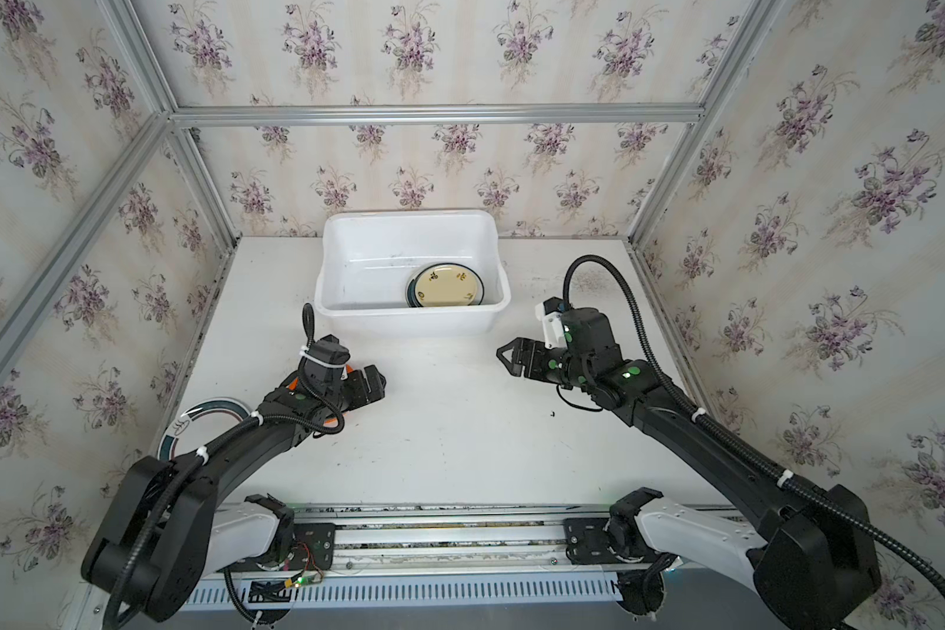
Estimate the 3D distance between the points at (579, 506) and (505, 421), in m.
0.200
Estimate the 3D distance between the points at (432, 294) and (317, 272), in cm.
28.0
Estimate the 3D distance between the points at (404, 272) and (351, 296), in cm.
15.7
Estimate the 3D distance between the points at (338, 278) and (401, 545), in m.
0.632
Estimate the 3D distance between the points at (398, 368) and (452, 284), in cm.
24.3
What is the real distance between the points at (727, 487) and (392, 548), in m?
0.538
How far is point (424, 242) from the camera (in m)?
1.180
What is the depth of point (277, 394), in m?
0.637
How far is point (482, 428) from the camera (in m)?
0.891
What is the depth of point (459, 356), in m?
0.989
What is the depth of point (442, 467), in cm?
83.8
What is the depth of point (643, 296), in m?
1.125
